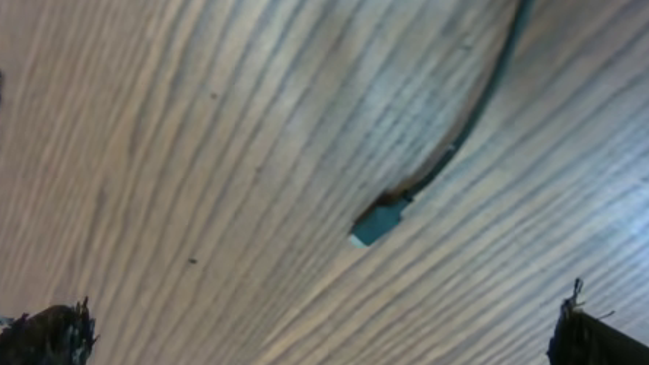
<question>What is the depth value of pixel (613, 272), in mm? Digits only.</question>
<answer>196</answer>
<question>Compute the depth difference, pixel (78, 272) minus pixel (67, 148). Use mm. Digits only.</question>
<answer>42</answer>
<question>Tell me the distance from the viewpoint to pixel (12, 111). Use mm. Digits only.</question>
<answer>236</answer>
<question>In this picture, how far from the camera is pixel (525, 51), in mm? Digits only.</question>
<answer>165</answer>
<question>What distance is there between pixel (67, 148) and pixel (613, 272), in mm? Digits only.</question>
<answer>259</answer>
